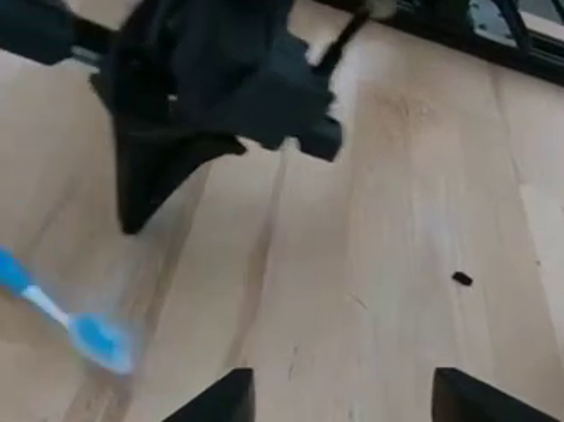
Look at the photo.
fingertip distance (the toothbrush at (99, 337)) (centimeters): 17.8
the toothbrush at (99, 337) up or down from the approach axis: down
